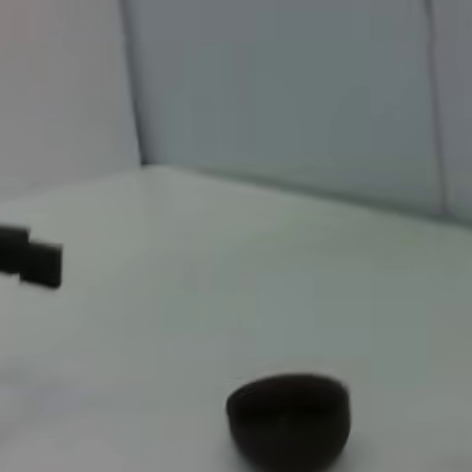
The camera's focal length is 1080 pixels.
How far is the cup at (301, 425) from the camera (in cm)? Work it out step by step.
Physical span ≈ 4.8 cm
Edges: (229, 432), (348, 422)
Span in the image = √((348 - 229)² + (432 - 422)²) = 119 px
Depth = focal length × physical span / span in the image = 1080 × 4.8 / 119 = 43.6 cm
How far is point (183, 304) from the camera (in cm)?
66.2
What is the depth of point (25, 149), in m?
0.985
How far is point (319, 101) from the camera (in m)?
0.851
